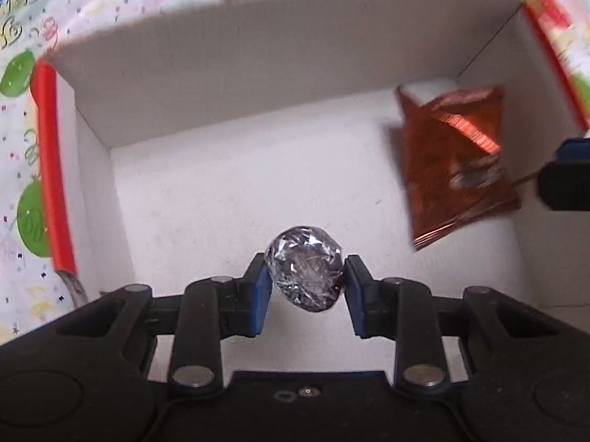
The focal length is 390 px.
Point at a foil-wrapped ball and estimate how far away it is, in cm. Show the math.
Location: (302, 259)
Edge pixels: (277, 236), (338, 297)
Size in pixels = sqrt((338 - 277)^2 + (297 - 236)^2) = 86 px
Real size ≈ 3.3 cm
Depth = focal length * real size / size in pixels = 390 * 3.3 / 86 = 15.0 cm
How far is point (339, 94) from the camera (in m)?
0.270
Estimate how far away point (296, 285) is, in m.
0.144
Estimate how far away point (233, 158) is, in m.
0.249
